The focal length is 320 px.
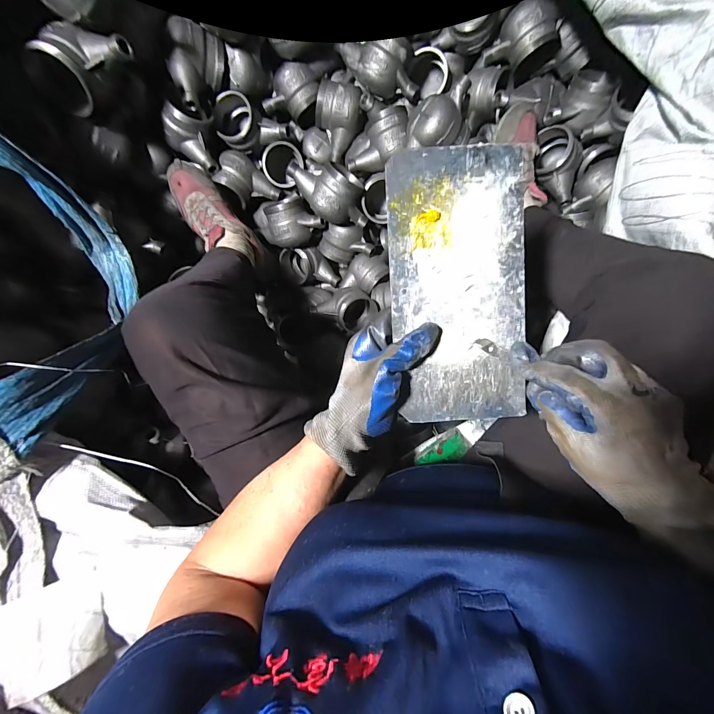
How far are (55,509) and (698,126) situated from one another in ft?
2.748

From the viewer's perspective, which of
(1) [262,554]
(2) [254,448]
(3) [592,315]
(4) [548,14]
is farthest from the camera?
(4) [548,14]

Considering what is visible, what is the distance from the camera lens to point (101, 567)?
1.212ft

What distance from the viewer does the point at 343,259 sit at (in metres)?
0.673

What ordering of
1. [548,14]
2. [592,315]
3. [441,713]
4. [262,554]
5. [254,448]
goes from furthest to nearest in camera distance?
[548,14]
[592,315]
[254,448]
[262,554]
[441,713]

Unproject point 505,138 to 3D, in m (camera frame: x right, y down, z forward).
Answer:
(0.249, -0.366, 0.544)

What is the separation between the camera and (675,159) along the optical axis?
37.7 centimetres

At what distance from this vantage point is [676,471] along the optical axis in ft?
0.693

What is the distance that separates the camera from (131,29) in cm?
44.3

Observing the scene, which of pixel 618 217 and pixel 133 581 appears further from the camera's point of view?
pixel 618 217

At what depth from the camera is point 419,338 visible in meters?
0.273

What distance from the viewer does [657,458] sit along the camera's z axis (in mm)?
208

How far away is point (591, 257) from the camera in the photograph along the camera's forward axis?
15.48 inches

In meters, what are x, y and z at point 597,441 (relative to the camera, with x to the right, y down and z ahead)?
(0.165, 0.058, 0.223)

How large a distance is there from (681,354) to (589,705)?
0.307 metres

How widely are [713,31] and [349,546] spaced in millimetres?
612

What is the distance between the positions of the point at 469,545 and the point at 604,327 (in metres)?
0.285

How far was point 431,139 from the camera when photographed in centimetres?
50.2

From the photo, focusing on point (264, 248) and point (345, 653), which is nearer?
point (345, 653)

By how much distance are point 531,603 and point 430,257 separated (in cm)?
24.3

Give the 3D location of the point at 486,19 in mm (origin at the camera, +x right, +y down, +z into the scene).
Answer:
(216, -562, 541)

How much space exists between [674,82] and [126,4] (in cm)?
68.4

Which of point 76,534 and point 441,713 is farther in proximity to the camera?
point 76,534
